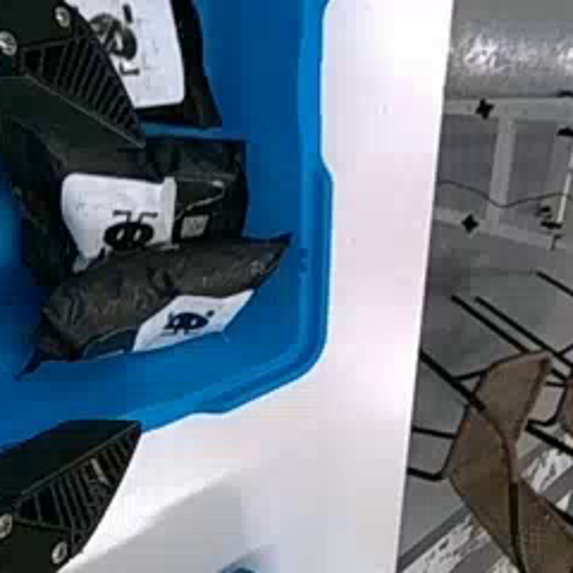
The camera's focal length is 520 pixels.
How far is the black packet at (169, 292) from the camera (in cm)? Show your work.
Physical size ~ 11.2 cm
Edges: (40, 321), (276, 269)
Apparent size = sqrt((276 - 40)**2 + (321 - 269)**2) = 242 px
Depth = focal length * physical size / apparent size = 520 * 11.2 / 242 = 24.1 cm
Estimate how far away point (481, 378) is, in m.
1.368
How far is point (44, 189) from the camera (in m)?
0.221
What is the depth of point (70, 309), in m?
0.214
